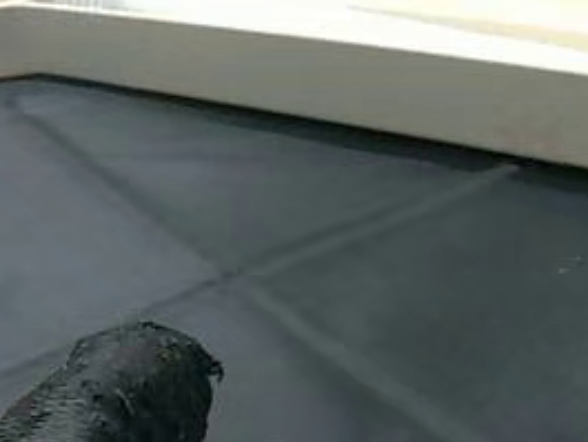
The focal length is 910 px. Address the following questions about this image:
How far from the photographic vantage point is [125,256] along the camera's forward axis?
0.296m

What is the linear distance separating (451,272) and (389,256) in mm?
22

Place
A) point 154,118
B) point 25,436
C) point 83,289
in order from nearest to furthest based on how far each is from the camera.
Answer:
point 25,436 → point 83,289 → point 154,118

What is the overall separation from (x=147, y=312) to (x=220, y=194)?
0.251 ft

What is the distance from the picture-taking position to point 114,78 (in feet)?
1.464

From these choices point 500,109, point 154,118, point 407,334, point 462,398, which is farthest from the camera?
point 154,118

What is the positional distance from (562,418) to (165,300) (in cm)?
12.2

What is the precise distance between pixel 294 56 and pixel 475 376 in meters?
0.192

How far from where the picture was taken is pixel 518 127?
32.0 centimetres

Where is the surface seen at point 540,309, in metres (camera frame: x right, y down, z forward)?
(0.069, 0.024, 0.244)

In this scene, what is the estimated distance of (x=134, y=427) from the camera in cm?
8.2

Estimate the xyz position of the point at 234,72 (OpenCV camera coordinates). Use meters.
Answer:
(-0.024, -0.063, 0.398)

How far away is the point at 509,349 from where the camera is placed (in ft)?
0.750

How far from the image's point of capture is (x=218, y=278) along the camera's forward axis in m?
0.278

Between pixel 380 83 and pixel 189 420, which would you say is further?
pixel 380 83

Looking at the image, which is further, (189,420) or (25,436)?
(189,420)

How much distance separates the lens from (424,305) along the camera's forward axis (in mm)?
252

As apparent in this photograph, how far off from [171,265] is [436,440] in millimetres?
117

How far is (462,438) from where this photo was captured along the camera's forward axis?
200 mm

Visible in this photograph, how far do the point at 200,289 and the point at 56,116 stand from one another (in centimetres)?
17.8

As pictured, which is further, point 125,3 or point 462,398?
point 125,3

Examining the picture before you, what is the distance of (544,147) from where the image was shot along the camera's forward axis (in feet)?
1.037

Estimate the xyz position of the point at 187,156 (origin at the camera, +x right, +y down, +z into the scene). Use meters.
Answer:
(-0.040, -0.025, 0.365)
